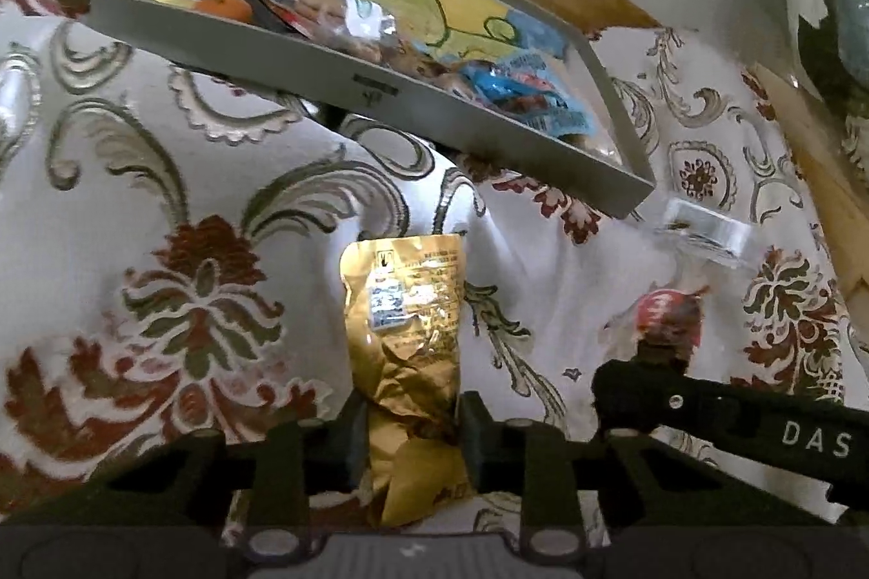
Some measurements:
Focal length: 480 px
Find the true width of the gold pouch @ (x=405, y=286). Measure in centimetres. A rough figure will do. 3 cm
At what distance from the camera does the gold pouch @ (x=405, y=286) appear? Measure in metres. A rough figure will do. 0.14 m
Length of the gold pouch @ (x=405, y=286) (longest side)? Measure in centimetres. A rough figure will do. 8 cm
